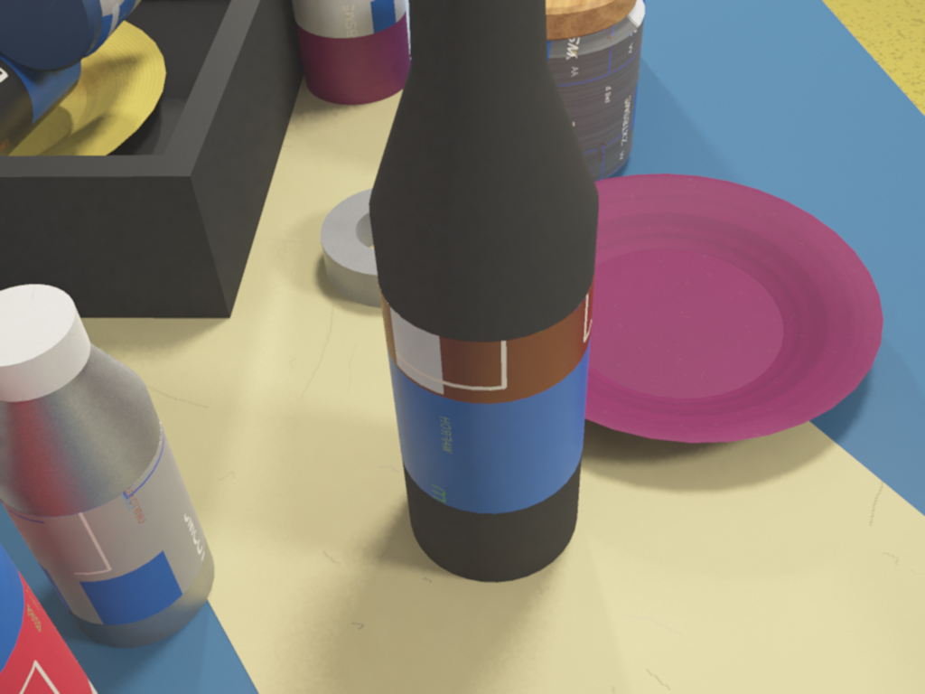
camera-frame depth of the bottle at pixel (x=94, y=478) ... 0.273 metres
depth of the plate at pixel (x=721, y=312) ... 0.423 metres
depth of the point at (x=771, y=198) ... 0.450 metres
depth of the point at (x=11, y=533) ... 0.364 metres
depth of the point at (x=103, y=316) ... 0.441 metres
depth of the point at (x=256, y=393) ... 0.407 metres
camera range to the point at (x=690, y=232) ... 0.454 metres
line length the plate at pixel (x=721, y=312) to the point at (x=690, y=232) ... 0.048 metres
